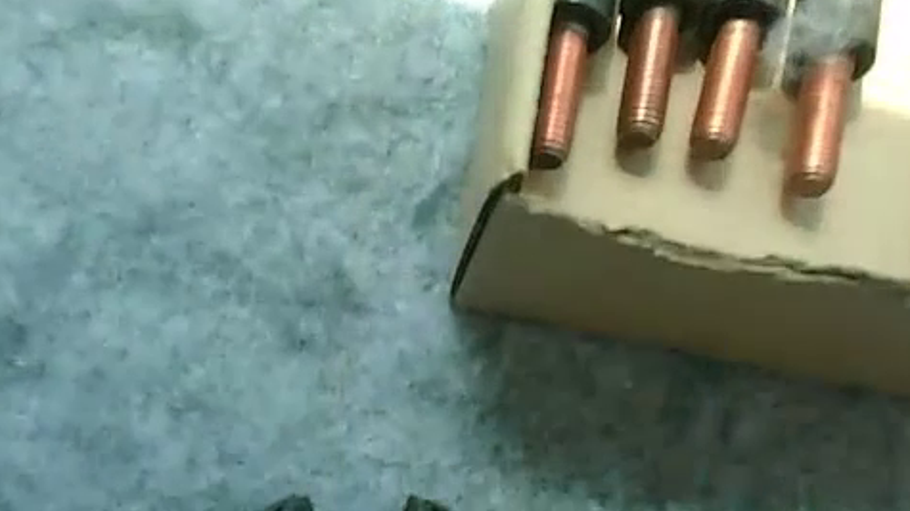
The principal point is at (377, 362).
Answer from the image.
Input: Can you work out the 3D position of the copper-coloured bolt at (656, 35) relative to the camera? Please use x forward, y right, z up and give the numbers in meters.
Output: (0.182, 0.058, 0.069)
